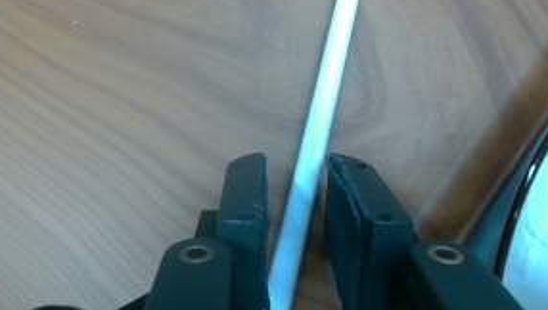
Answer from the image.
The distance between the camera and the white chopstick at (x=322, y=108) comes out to 116 mm.
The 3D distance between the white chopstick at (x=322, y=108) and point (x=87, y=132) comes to 66 mm.
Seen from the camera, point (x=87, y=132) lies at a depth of 115 mm.
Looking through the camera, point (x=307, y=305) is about 107 mm away.
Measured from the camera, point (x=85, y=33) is 121 mm away.
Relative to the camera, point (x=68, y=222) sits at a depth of 110 mm.
